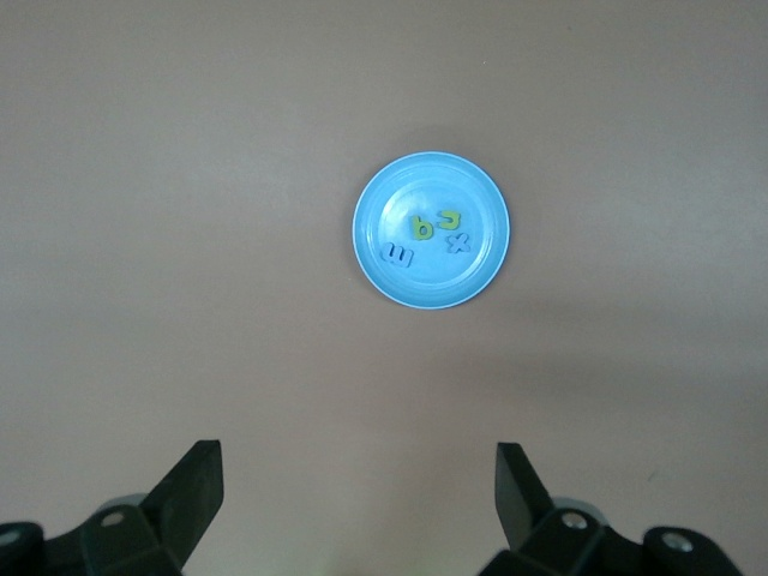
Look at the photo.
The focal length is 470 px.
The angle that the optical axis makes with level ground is 82 degrees.
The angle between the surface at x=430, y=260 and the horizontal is 1 degree.
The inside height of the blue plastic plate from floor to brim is 1.5 cm.
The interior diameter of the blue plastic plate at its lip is 18.6 cm.
